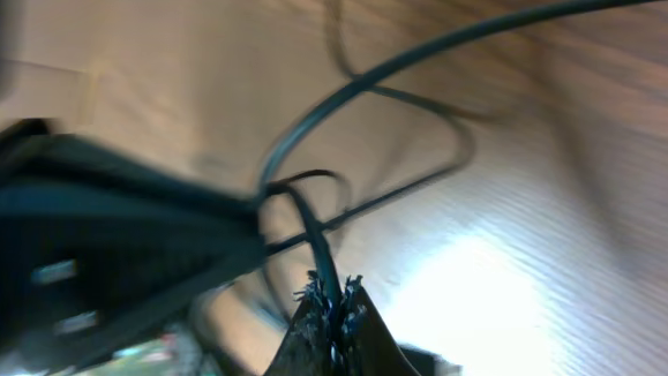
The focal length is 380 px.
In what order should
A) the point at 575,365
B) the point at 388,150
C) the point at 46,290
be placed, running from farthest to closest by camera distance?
1. the point at 388,150
2. the point at 575,365
3. the point at 46,290

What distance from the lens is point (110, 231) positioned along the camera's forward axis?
10.9cm

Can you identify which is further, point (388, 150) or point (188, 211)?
point (388, 150)

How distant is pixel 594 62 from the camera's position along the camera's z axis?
202 millimetres

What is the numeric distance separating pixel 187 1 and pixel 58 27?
1.354 ft

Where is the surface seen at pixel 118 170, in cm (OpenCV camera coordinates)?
(-7.5, -0.6, 12.7)

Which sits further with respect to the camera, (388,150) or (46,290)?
(388,150)

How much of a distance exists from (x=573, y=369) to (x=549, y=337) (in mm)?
19

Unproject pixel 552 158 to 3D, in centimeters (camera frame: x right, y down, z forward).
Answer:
(12.4, -1.7, 21.6)

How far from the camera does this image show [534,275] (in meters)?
0.223

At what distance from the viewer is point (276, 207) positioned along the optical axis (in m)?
0.382

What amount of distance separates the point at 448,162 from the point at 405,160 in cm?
3.3

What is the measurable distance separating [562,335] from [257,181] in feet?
0.971

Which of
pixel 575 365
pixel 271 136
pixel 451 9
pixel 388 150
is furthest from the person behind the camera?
pixel 271 136

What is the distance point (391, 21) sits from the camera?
286 millimetres

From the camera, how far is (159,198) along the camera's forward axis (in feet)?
0.422

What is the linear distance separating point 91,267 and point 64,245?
12mm

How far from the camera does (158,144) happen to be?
573mm

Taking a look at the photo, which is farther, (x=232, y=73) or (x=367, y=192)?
(x=232, y=73)

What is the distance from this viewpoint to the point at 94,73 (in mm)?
794

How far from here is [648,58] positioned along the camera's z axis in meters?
0.187

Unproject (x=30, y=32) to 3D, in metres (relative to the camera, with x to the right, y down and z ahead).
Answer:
(-0.585, -0.299, 0.693)

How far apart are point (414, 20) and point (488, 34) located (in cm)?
5.8
